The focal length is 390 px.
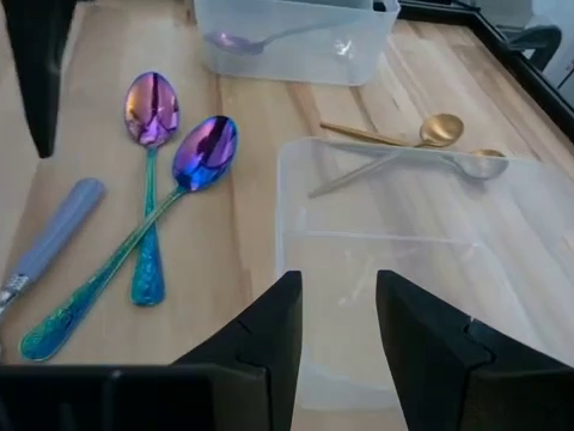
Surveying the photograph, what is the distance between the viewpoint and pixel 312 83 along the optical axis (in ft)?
1.356

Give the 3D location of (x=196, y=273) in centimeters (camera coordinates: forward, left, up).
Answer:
(25.1, 5.7, -3.7)

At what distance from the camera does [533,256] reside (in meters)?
0.304

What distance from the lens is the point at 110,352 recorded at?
0.701 feet

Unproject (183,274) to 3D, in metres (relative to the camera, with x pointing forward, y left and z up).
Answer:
(0.249, 0.065, -0.038)

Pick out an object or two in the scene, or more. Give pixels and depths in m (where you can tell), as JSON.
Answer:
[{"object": "clear bin", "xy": [431, 240]}, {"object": "gold spoon", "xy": [437, 129], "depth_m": 0.368}]

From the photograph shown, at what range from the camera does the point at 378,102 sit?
0.410 metres

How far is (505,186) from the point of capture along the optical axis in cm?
35.6

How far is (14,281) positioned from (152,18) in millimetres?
344

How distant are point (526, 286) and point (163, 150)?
0.303 metres

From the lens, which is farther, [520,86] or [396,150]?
[520,86]

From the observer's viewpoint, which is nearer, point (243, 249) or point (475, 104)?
point (243, 249)

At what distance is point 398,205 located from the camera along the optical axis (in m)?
0.319

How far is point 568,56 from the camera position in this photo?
183.5cm

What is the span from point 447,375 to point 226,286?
0.639 ft

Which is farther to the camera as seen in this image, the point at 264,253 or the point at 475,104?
the point at 475,104

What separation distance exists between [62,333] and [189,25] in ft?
1.201

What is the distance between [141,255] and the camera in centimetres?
25.2
